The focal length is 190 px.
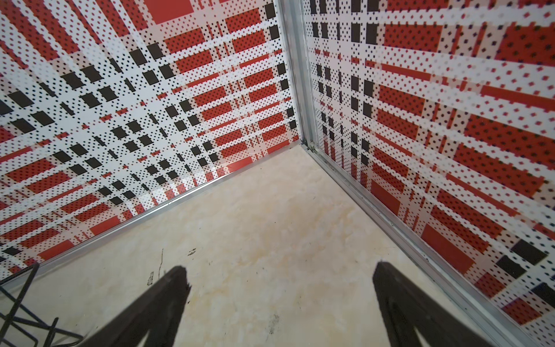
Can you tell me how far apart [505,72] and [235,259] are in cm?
37.6

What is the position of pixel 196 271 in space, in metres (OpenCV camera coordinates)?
(-0.142, 0.162, 0.327)

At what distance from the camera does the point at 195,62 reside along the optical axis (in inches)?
15.02

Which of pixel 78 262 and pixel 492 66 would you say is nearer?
pixel 492 66

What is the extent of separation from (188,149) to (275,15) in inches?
13.15

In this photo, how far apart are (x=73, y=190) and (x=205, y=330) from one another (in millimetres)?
414

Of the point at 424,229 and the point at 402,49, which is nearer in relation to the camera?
the point at 402,49

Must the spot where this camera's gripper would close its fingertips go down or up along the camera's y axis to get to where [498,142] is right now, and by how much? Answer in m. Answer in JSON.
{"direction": "up", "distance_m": 0.074}

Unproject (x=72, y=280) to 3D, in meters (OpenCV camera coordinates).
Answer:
(-0.404, 0.201, 0.375)

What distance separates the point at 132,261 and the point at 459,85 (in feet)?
1.811

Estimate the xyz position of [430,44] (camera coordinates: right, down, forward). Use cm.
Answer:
(15.1, -11.9, 19.6)

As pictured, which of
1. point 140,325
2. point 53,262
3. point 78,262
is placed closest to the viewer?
point 140,325

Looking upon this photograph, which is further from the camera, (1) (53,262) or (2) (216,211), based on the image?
(1) (53,262)

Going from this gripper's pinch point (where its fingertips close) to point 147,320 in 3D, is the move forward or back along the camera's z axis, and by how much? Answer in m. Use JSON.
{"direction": "back", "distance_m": 0.026}

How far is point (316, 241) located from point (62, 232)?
23.20 inches

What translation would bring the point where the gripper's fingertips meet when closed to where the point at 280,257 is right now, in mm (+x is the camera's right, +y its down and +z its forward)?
(0, 80, 216)

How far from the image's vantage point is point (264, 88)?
45.8 cm

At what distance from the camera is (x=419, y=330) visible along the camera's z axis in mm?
66

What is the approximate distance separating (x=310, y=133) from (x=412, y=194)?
0.290 meters

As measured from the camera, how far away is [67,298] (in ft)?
1.148

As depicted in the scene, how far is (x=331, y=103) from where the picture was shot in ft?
1.343

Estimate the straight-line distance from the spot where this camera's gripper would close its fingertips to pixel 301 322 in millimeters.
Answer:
201

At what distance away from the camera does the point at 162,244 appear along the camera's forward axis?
385 millimetres

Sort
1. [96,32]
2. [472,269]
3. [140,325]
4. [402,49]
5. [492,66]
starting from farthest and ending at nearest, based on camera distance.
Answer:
[96,32], [472,269], [402,49], [492,66], [140,325]

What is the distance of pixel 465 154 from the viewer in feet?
0.688

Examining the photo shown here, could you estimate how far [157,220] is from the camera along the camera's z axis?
43.7 centimetres

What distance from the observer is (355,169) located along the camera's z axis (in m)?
0.429
